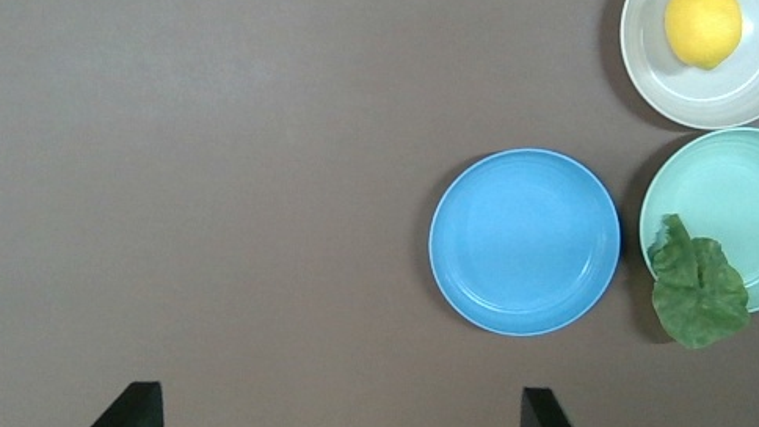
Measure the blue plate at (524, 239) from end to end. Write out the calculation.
Real size ≈ 19.5 cm
Opposite edges: (430, 242), (618, 242)
Size in pixels = 618 − 430 = 188 px
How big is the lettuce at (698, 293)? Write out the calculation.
Real size ≈ 13.7 cm
Opposite edges: (663, 218), (719, 338)
Size in pixels = √((719 − 663)² + (338 − 218)²) = 132 px
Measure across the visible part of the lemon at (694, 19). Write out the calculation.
Real size ≈ 6.8 cm
Opposite edges: (667, 9), (738, 37)
Size in pixels = √((738 − 667)² + (37 − 9)²) = 76 px
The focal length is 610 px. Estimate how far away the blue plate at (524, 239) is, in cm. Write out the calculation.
Depth = focal length × real size / size in pixels = 610 × 19.5 / 188 = 63.3 cm
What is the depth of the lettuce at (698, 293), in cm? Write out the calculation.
Depth = focal length × real size / size in pixels = 610 × 13.7 / 132 = 63.3 cm
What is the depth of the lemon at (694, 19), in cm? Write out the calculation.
Depth = focal length × real size / size in pixels = 610 × 6.8 / 76 = 54.6 cm
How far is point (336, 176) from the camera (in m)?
0.641
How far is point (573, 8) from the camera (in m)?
0.618
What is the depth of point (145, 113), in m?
0.632
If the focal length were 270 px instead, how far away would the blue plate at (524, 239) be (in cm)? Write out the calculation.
Depth = focal length × real size / size in pixels = 270 × 19.5 / 188 = 28.0 cm
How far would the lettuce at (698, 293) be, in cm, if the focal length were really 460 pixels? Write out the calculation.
Depth = focal length × real size / size in pixels = 460 × 13.7 / 132 = 47.7 cm
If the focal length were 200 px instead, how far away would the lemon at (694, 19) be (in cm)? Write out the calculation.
Depth = focal length × real size / size in pixels = 200 × 6.8 / 76 = 17.9 cm
